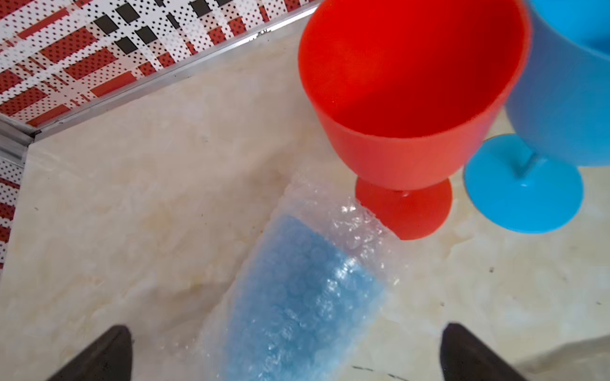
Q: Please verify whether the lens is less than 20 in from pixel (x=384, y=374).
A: yep
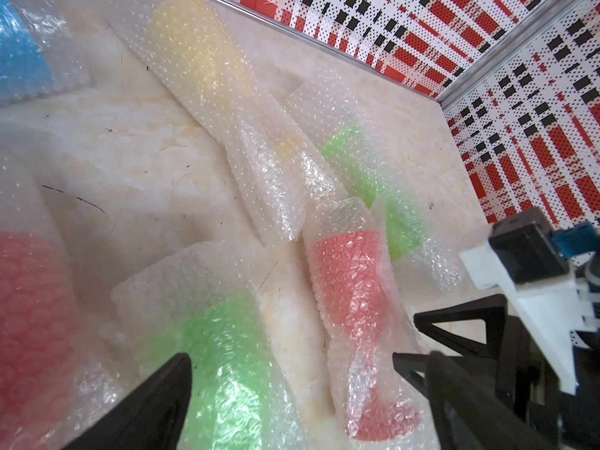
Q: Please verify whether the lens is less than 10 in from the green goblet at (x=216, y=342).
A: yep
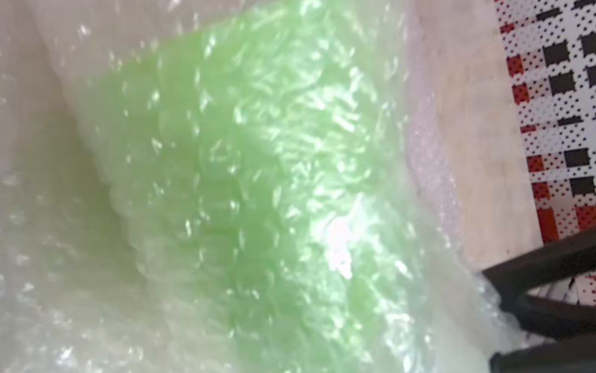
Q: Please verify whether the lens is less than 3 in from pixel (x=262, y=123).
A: nope
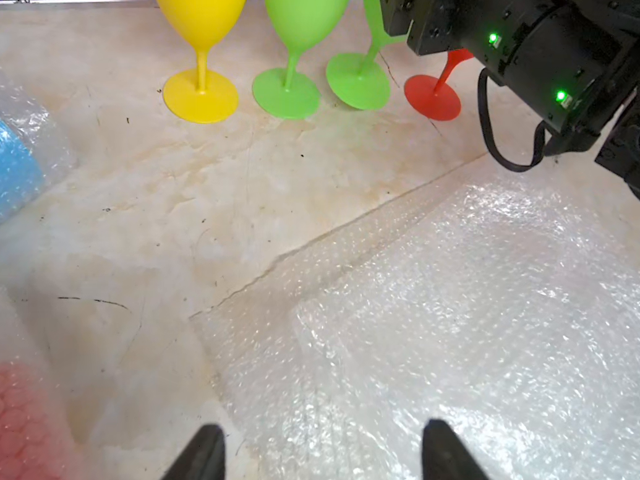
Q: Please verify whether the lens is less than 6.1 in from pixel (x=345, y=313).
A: nope
